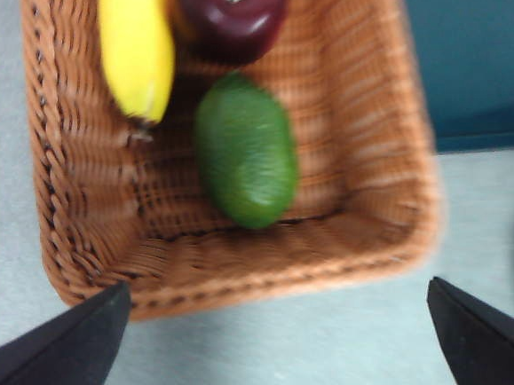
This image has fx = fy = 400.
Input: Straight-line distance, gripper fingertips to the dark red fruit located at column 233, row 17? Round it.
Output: about 15 centimeters
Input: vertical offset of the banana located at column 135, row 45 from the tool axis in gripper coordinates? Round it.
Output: up 7 centimeters
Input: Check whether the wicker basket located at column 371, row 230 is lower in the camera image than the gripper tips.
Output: no
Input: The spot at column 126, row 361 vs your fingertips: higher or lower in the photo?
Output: lower
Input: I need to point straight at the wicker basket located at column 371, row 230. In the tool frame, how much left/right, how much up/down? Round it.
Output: right 5 centimeters, down 3 centimeters
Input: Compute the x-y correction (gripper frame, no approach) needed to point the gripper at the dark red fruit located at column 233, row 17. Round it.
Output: left 3 centimeters, up 8 centimeters
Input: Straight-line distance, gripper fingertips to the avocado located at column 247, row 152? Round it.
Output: about 10 centimeters
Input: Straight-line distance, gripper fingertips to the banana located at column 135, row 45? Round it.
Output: about 16 centimeters
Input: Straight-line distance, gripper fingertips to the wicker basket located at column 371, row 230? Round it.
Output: about 12 centimeters
